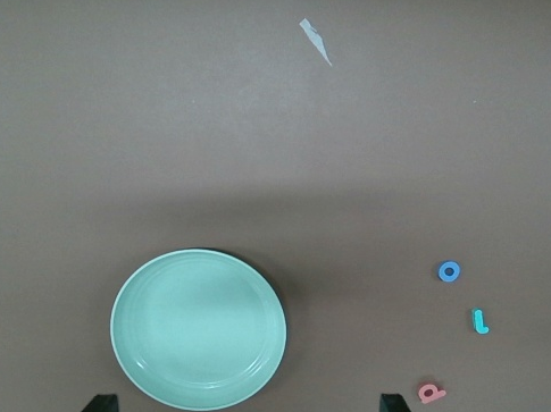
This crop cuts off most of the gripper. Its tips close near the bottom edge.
<question>How far should you strafe to line up with the green plate @ (198, 330)? Use centimeters.</question>
<answer>Left: 8.4 cm</answer>
<question>After a 50 cm push forward along its pointing axis, is the end effector still shy of the green plate @ (198, 330)?</question>
<answer>No</answer>
